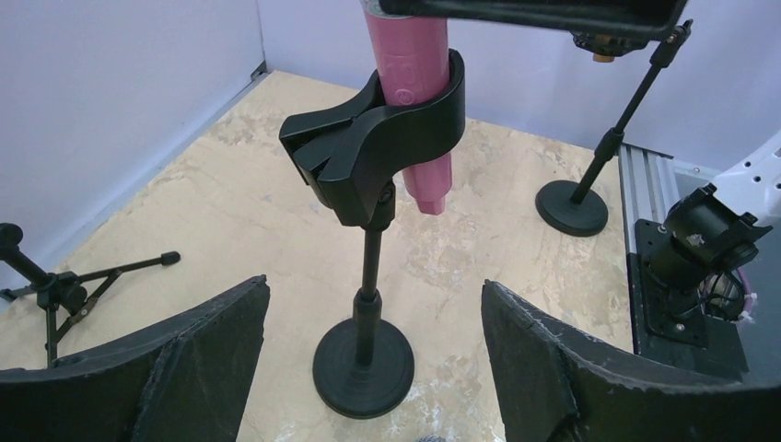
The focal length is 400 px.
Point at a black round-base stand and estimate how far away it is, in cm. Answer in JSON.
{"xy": [578, 220], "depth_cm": 58.5}
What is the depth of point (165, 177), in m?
0.60
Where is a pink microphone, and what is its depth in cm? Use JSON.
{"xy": [408, 37], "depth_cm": 14.5}
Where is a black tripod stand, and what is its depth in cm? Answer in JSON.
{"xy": [58, 289], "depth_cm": 40.0}
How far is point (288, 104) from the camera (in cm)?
75.0
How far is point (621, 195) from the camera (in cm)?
65.5
